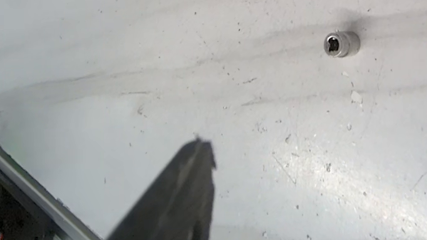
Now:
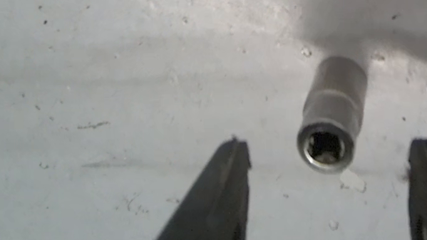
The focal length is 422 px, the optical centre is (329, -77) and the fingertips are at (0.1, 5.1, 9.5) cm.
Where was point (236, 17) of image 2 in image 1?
[311, 18]
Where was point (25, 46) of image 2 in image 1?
[229, 42]
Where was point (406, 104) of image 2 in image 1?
[376, 51]
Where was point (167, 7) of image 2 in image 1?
[285, 17]
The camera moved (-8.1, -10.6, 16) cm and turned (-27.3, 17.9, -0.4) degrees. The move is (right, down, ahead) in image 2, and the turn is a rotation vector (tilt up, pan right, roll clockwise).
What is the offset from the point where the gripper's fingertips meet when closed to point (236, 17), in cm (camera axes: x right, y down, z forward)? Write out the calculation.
In image 1: (311, 18)
Lens distortion: small
With the camera's turn undone = (311, 18) rotated by (27.3, -17.9, 0.4) degrees = (169, -190)
Shift in y = -190 - 17 = -207 px
Pixels from centre = -190 - (-77) = -113 px
Depth = (focal length * move down - pixels from centre * move ahead) / shift = (422 * (-10.6) - (-113) * 16) / (-207) = (-4473.2 - (-1808)) / (-207) = -2665.2 / (-207) = 12.9 cm
Right of the camera ≈ -2.8 cm
Down from the camera ≈ 2.7 cm
Offset = (right, down, depth) - fingertips = (-2.8, 2.7, 12.9) - (0.1, 5.1, 9.5) = (-2.9, -2.4, 3.4) cm
Between the fingers? no
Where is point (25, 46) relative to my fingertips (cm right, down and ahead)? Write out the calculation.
In image 1: (229, 42)
Lens distortion: small
With the camera's turn undone = (229, 42) rotated by (27.3, -17.9, 0.4) degrees = (74, -164)
Shift in y = -164 - 46 = -210 px
Pixels from centre = -164 - (-77) = -87 px
Depth = (focal length * move down - pixels from centre * move ahead) / shift = (422 * (-10.6) - (-87) * 16) / (-210) = (-4473.2 - (-1392)) / (-210) = -3081.2 / (-210) = 14.7 cm
Right of the camera ≈ -10.6 cm
Down from the camera ≈ 4.0 cm
Offset = (right, down, depth) - fingertips = (-10.6, 4.0, 14.7) - (0.1, 5.1, 9.5) = (-10.7, -1.1, 5.2) cm
Between the fingers? no
